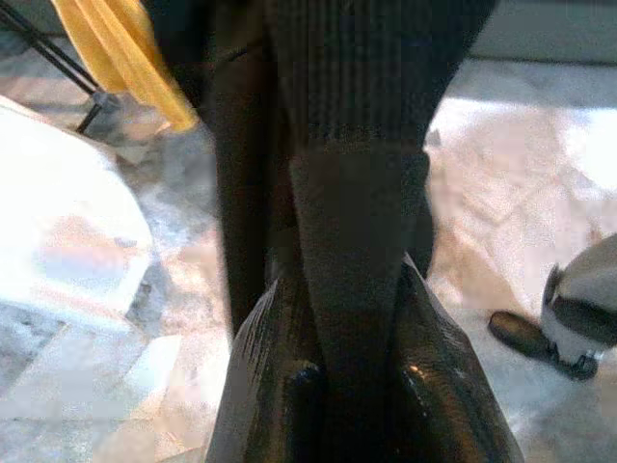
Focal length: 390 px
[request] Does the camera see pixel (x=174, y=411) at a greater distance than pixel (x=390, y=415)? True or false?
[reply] true
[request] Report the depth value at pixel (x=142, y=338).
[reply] 881 millimetres
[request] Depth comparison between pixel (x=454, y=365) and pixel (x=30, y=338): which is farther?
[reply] pixel (x=30, y=338)
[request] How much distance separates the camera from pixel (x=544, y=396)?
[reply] 700 millimetres
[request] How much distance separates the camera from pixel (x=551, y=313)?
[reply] 573 millimetres
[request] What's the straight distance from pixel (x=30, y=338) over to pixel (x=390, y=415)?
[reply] 1123 millimetres
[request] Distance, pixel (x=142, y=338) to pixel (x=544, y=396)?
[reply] 822 millimetres
